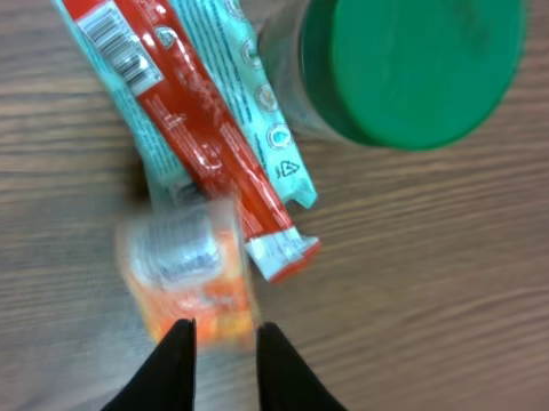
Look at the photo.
**how far ahead along the gripper direction is the packet @ 219,29**
8.8 centimeters.

**Give me the side offset to the packet @ 219,29, measured from the fingertips.**
Left: 0.5 centimeters.

**Up-down offset from the TCP line to the packet @ 219,29, per the wrist camera?**
Up: 7.3 centimeters.

